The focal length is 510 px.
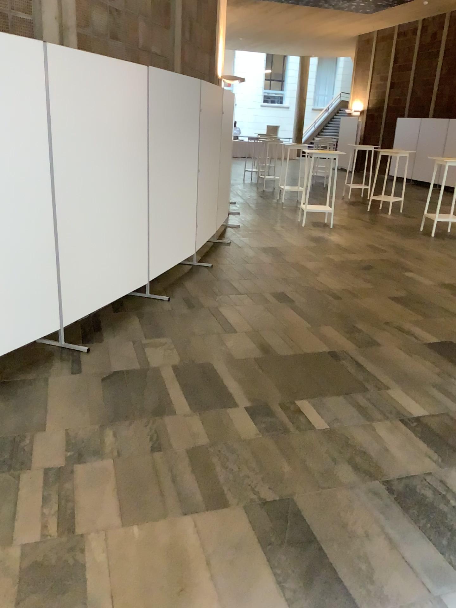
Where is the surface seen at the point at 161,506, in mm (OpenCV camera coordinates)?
(-287, 867, 2154)

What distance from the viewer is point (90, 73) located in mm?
3363

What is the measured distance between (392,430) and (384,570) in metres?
0.99

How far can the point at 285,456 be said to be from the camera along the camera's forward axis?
2.52 meters

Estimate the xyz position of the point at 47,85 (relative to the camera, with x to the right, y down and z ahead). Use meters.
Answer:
(-1.08, -1.29, 3.00)

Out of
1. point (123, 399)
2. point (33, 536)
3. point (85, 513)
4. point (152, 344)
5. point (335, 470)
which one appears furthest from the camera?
point (152, 344)

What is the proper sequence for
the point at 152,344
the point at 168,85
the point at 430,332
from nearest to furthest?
1. the point at 152,344
2. the point at 430,332
3. the point at 168,85

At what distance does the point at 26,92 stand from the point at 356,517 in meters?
2.79

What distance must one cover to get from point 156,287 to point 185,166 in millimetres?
1229

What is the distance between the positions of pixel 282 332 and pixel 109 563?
2.44 m

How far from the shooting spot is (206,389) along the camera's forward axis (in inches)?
122

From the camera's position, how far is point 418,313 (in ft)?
15.0

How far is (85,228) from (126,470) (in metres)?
1.85

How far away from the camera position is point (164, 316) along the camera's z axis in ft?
13.9

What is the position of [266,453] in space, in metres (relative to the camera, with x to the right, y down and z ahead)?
(0.19, 0.76, 2.53)

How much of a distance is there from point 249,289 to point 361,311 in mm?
1086

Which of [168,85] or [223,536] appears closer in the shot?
[223,536]

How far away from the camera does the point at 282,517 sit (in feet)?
6.94

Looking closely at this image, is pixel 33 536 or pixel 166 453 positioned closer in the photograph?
pixel 33 536

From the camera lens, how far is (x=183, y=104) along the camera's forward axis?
15.5ft

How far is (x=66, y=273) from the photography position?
345cm

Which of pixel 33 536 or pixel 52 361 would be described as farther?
pixel 52 361

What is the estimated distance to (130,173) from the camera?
404 cm
